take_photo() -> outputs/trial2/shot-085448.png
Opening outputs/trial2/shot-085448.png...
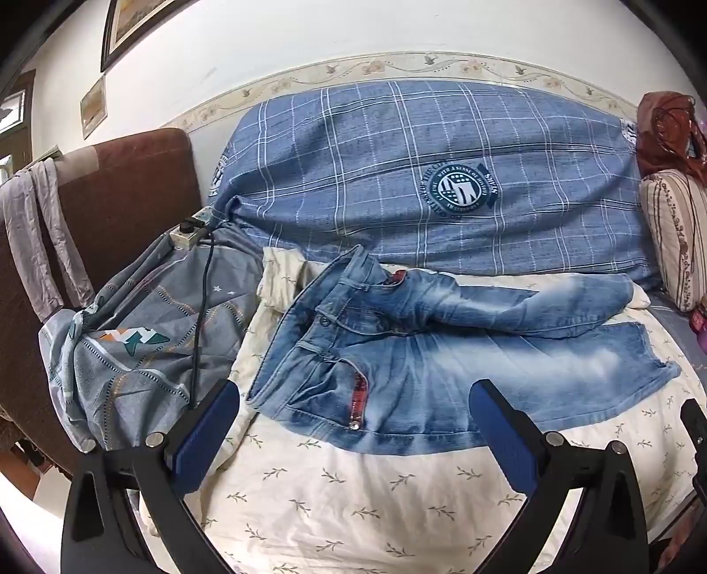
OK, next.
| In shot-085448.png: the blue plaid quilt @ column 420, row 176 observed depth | 48.8 centimeters |
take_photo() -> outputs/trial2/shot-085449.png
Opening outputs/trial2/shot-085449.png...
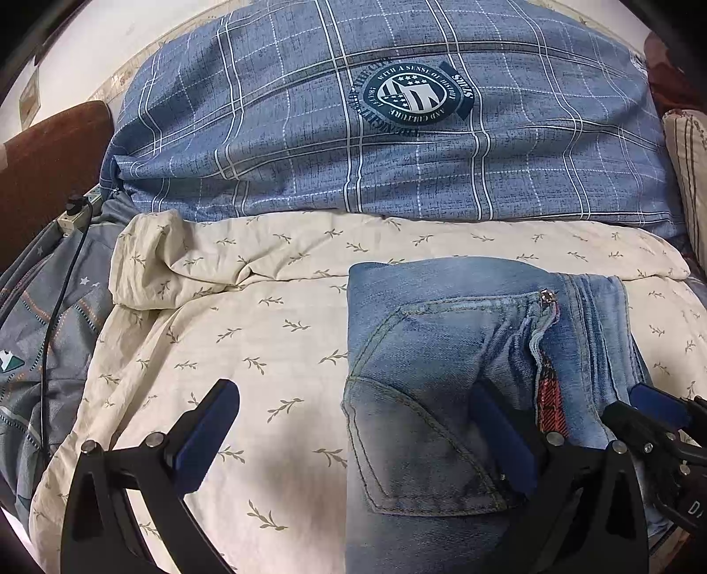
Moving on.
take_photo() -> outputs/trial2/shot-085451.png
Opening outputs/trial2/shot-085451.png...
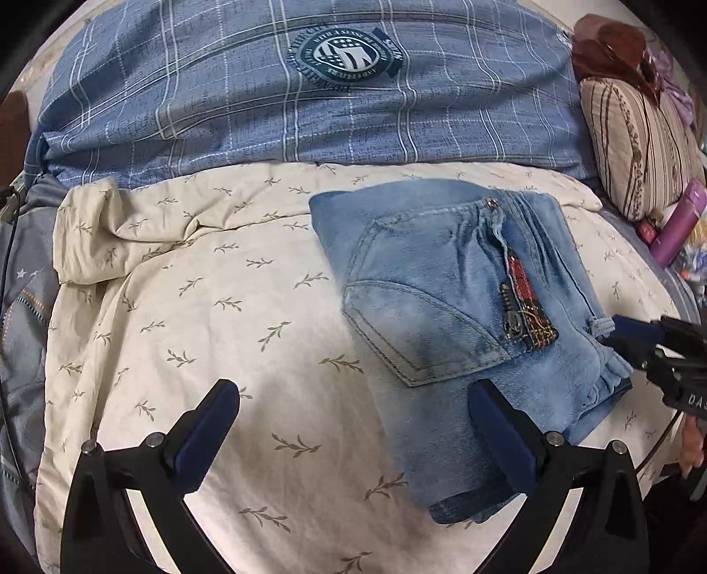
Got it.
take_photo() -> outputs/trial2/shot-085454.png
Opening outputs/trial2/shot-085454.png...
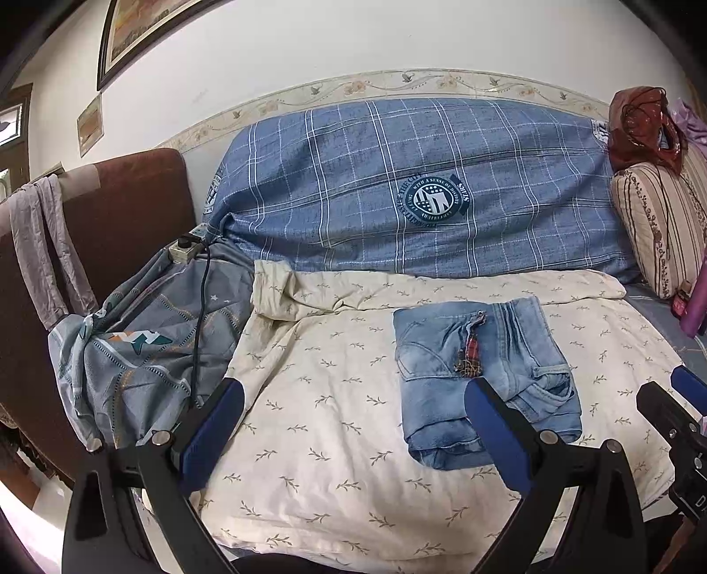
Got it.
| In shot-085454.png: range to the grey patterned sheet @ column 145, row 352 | 29.8 centimeters |
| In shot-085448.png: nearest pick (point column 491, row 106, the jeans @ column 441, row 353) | The jeans @ column 441, row 353 |
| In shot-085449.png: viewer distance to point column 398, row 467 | 9.2 centimeters |
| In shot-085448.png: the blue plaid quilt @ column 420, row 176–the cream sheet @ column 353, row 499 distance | 54.0 centimeters |
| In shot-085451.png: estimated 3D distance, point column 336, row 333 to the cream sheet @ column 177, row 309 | 13.5 centimeters |
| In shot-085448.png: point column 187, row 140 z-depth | 75.1 centimeters |
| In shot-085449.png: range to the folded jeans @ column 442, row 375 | 11.2 centimeters |
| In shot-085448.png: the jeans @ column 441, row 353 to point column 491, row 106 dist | 52.9 centimeters |
